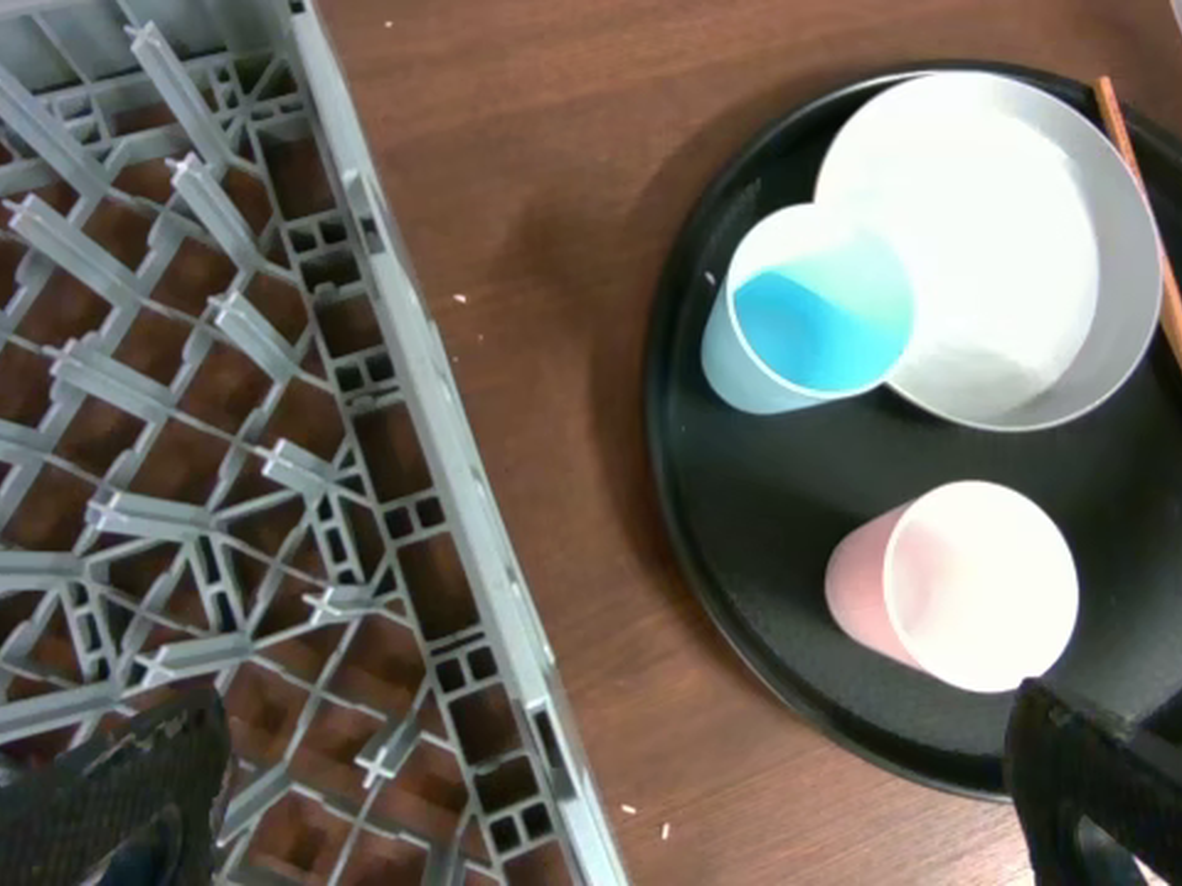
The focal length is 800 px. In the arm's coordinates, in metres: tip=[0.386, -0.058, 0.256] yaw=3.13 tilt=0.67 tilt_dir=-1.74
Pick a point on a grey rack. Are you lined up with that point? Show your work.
Grey rack: pixel (57, 121)
Going straight down, the gripper lands at: (550, 643)
Error right in the picture ≈ -0.198 m
Error up in the picture ≈ 0.199 m
Picture right, in the arm's axes = (cos(yaw), sin(yaw)) = (cos(3.13), sin(3.13)) = (-1.000, 0.012)
Picture up, in the arm's axes = (-sin(yaw), cos(yaw)) = (-0.012, -1.000)
Move = error right * picture right + error up * picture up = -0.198 * (-1.000, 0.012) + 0.199 * (-0.012, -1.000) = (0.196, -0.201) m
New position = tip + move = (0.386, -0.058) + (0.196, -0.201) = (0.582, -0.259) m
Distance to move = sqrt(0.196^2 + (-0.201)^2) = 0.281 m
Lined up (within 0.02 m)? 0.281 >= 0.02, so no
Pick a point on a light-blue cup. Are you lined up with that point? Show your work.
Light-blue cup: pixel (811, 311)
Going straight down, the gripper lands at: (550, 643)
Error right in the picture ≈ 0.111 m
Error up in the picture ≈ 0.144 m
Picture right, in the arm's axes = (cos(yaw), sin(yaw)) = (cos(3.13), sin(3.13)) = (-1.000, 0.012)
Picture up, in the arm's axes = (-sin(yaw), cos(yaw)) = (-0.012, -1.000)
Move = error right * picture right + error up * picture up = 0.111 * (-1.000, 0.012) + 0.144 * (-0.012, -1.000) = (-0.113, -0.143) m
New position = tip + move = (0.386, -0.058) + (-0.113, -0.143) = (0.273, -0.201) m
Distance to move = sqrt((-0.113)^2 + (-0.143)^2) = 0.182 m
Lined up (within 0.02 m)? 0.182 >= 0.02, so no
